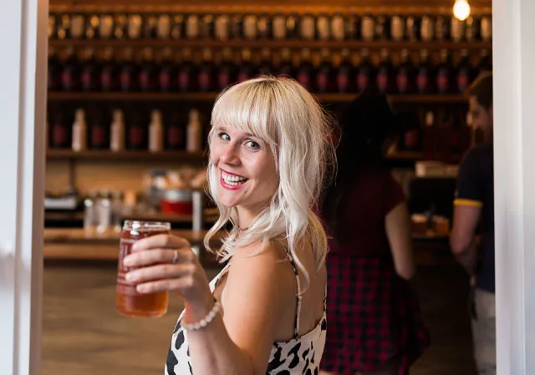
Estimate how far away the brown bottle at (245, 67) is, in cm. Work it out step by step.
Edges: (248, 47), (242, 81)
Real size ~ 25.4 cm
Size in pixels = sqrt((248 - 242)**2 + (81 - 47)**2) = 35 px
Focal length ~ 690 px
Distance = focal length * real size / size in pixels = 690 * 25.4 / 35 = 500.7 cm
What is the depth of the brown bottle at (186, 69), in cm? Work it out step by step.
Edges: (186, 47), (185, 91)
Real size ~ 33.8 cm
Size in pixels = sqrt((186 - 185)**2 + (91 - 47)**2) = 44 px
Distance = focal length * real size / size in pixels = 690 * 33.8 / 44 = 530.0 cm
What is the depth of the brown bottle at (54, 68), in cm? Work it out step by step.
Edges: (53, 47), (52, 90)
Real size ~ 33.3 cm
Size in pixels = sqrt((53 - 52)**2 + (90 - 47)**2) = 43 px
Distance = focal length * real size / size in pixels = 690 * 33.3 / 43 = 534.3 cm
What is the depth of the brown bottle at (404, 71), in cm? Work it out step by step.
Edges: (406, 49), (403, 93)
Real size ~ 32.5 cm
Size in pixels = sqrt((406 - 403)**2 + (93 - 49)**2) = 44 px
Distance = focal length * real size / size in pixels = 690 * 32.5 / 44 = 509.7 cm
